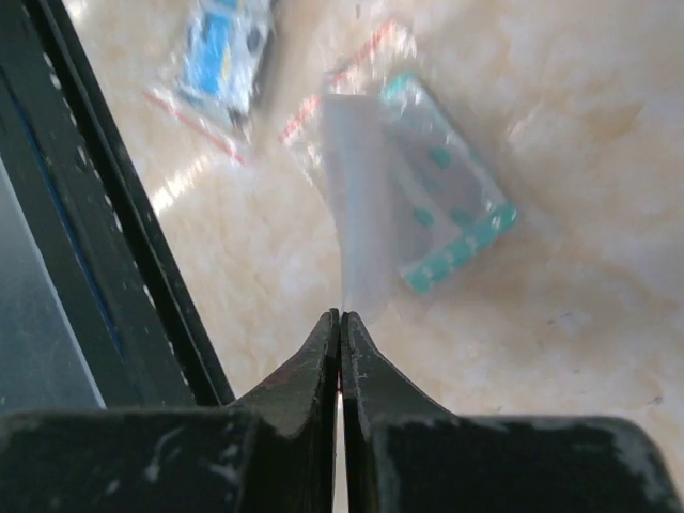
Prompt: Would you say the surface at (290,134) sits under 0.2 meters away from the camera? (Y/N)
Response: N

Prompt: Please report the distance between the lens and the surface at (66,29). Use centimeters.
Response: 36.0 centimeters

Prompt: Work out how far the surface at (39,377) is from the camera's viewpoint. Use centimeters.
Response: 46.7 centimeters

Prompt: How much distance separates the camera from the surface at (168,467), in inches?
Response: 1.3 inches

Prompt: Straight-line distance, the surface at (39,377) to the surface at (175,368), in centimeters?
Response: 21.3 centimeters

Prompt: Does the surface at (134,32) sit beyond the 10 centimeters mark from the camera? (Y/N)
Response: Y

